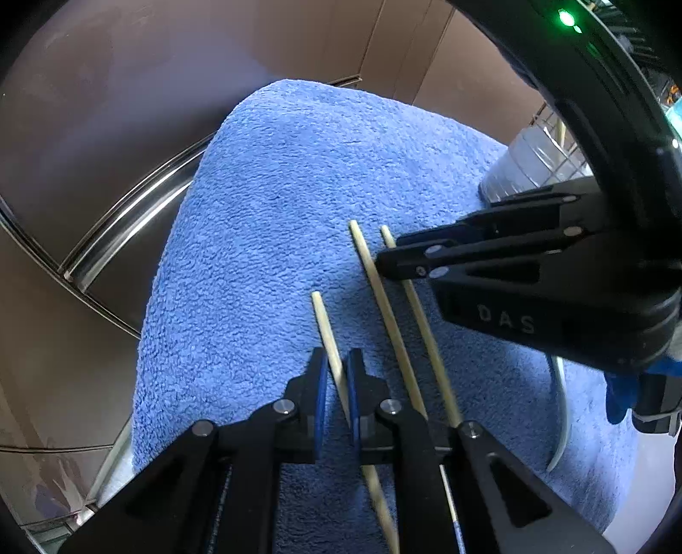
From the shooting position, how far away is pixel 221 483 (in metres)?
0.054

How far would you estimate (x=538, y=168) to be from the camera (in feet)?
0.494

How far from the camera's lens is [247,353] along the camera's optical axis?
11.6cm

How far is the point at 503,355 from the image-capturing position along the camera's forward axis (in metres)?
0.145

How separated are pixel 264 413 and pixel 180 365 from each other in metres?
0.063

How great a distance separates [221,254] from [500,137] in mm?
1106

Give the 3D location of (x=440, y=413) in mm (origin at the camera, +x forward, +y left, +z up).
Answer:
(121, -54, -73)

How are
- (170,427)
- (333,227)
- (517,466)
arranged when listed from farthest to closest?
(333,227)
(170,427)
(517,466)

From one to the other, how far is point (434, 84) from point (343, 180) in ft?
3.236

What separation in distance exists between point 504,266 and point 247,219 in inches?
5.47

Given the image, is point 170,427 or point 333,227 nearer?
point 170,427

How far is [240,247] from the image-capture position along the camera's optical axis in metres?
0.142

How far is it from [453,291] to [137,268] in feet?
0.975

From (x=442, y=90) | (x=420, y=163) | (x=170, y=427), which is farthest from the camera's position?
(x=442, y=90)

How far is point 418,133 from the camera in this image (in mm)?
246

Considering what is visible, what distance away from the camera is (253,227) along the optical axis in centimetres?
15.1

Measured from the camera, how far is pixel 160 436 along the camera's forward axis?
0.279ft

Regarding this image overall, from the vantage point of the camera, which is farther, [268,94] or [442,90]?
[442,90]

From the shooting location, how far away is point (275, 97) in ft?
0.759

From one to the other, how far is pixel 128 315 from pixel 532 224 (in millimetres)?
386

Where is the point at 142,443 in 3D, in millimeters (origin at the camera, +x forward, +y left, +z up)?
(80, 97, -80)

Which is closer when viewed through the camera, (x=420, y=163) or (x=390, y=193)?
(x=390, y=193)

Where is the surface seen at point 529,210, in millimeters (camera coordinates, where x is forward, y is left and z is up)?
(100, -91, 33)
